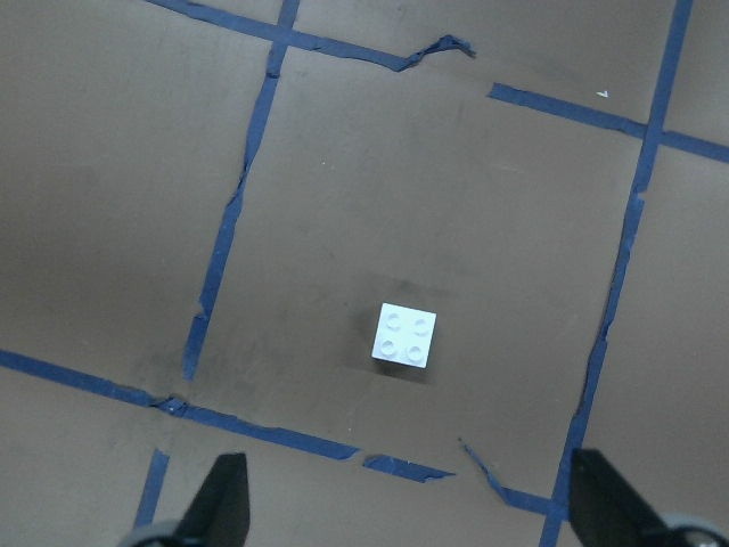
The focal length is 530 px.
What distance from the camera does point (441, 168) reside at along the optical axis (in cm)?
32.7

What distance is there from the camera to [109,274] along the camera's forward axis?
0.323m

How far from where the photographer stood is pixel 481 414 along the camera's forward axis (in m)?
0.323

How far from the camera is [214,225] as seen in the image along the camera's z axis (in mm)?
325

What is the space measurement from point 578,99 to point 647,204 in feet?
0.256

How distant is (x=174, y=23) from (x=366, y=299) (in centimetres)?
20.9

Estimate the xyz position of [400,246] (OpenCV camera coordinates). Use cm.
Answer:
(2.1, -1.8, 32.6)

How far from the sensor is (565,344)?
1.065ft

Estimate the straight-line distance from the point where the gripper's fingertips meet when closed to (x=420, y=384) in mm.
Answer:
164

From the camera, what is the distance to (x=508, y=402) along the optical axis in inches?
12.72

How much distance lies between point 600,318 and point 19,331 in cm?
35.6

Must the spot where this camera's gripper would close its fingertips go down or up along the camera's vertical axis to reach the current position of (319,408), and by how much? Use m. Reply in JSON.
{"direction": "down", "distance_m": 0.023}

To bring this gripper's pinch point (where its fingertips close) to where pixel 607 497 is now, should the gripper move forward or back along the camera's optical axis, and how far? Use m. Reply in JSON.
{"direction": "back", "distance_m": 0.038}

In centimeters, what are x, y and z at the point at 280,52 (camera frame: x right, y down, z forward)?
(-5.3, -13.8, 32.8)

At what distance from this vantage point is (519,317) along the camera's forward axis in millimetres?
325

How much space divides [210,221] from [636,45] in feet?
0.943

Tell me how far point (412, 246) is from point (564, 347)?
4.39 inches

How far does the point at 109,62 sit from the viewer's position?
0.327 metres

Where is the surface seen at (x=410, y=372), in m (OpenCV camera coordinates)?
(0.027, 0.059, 0.323)

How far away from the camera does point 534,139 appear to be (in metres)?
0.328

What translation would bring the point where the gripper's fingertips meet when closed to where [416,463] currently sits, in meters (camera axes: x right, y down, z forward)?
(0.018, 0.057, 0.161)

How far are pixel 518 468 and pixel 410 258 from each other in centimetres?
14.4
